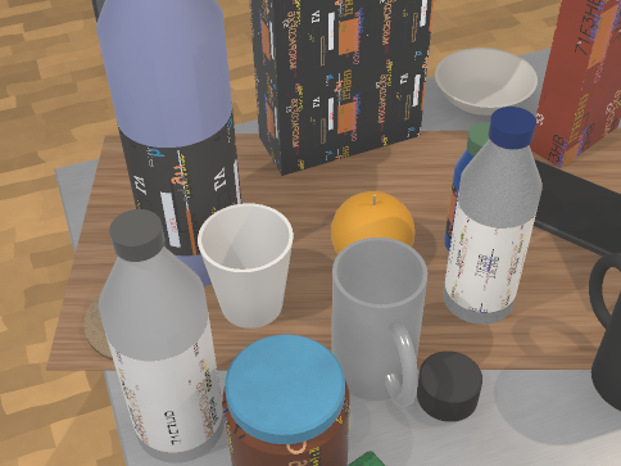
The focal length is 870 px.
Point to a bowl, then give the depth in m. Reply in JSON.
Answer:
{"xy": [485, 80], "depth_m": 0.927}

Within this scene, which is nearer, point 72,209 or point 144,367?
point 144,367

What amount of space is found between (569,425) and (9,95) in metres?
1.788

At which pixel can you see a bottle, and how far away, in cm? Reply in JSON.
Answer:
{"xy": [161, 342], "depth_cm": 52.0}

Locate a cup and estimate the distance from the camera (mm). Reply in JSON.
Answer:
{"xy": [248, 248], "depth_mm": 714}

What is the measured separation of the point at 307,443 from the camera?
538mm

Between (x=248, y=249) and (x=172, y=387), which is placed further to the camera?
(x=248, y=249)

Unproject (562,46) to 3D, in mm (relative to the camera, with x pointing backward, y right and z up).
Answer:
(-761, 216, 160)

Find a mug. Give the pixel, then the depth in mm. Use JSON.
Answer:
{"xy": [379, 325], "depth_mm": 590}

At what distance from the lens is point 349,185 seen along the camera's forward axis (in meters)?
0.822

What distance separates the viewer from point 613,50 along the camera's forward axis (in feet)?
2.525

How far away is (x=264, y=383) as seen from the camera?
0.550 m

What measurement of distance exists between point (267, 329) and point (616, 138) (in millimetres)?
407

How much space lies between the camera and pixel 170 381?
21.63 inches

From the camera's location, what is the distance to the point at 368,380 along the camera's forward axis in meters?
0.638

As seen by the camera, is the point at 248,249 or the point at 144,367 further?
the point at 248,249

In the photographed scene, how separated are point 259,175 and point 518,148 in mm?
308

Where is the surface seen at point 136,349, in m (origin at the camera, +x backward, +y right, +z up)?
(-0.524, -0.106, -0.071)

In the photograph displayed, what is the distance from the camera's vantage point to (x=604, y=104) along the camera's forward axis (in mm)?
821

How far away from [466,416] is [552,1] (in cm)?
192.5

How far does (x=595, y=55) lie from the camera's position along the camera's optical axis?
2.462 feet
